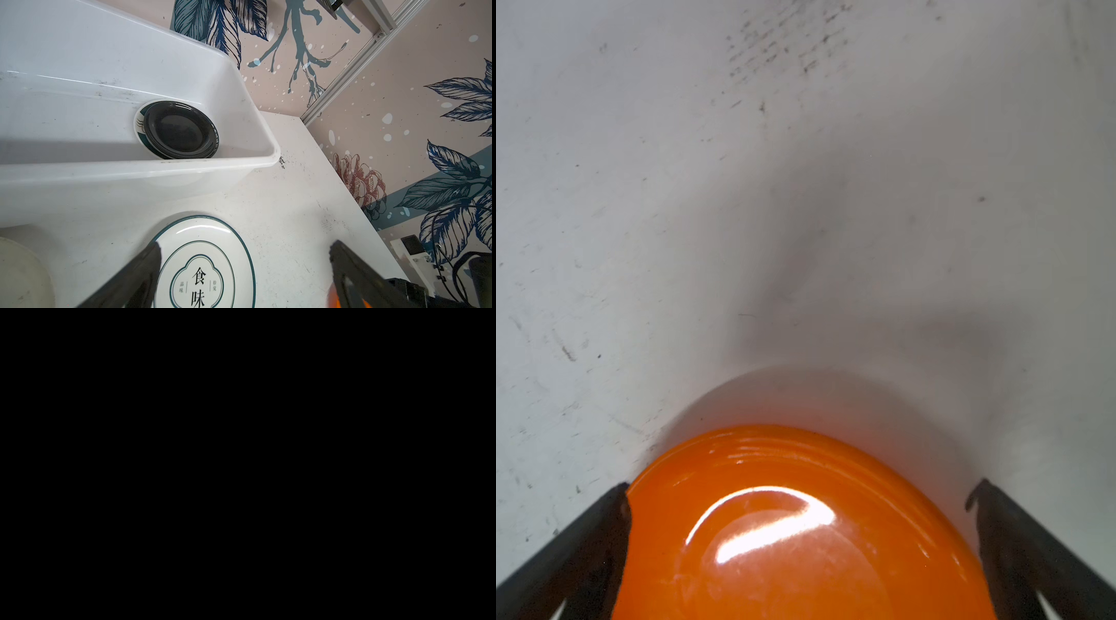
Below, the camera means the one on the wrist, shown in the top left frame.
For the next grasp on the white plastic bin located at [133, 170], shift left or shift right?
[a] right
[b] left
b
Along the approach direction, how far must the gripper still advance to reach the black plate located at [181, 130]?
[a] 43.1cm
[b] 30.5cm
b
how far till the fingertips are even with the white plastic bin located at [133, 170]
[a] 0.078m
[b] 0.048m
a
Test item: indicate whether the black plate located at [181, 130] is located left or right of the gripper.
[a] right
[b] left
b
